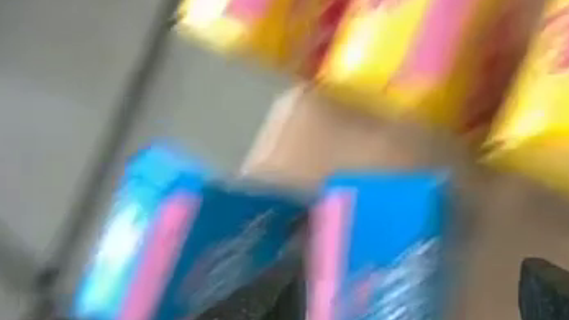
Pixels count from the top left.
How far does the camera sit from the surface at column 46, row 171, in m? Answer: about 1.871 meters
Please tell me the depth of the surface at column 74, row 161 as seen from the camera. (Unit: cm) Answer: about 180.4 centimeters
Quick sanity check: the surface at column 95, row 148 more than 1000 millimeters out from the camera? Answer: yes
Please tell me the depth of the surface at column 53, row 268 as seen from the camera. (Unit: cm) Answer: about 179.3 centimeters
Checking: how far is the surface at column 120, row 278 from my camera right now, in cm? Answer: about 21.1 centimeters
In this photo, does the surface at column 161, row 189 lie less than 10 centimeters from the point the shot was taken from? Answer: no
